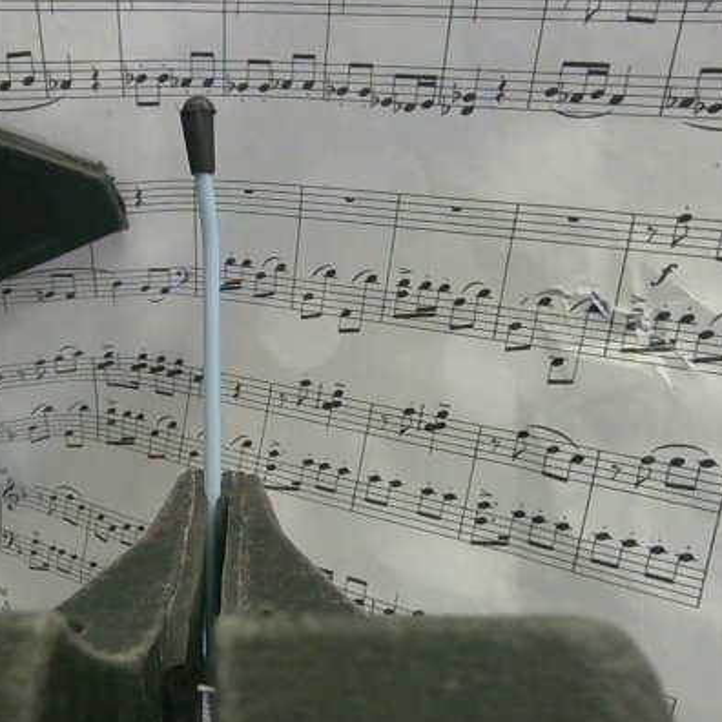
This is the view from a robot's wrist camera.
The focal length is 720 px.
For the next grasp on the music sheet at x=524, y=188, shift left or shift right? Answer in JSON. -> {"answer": "right"}
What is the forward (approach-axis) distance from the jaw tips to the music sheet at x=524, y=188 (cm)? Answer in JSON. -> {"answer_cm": 4.3}
